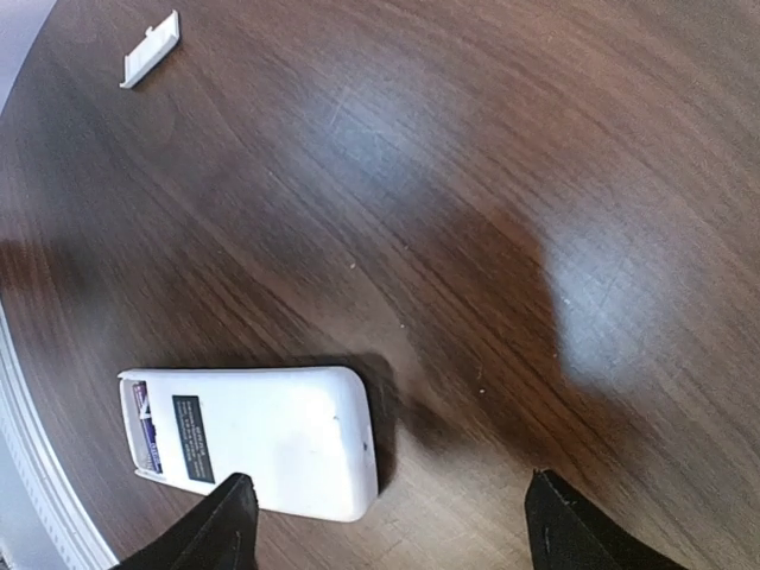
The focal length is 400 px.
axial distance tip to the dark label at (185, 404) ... 4.8 cm
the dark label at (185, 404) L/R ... left
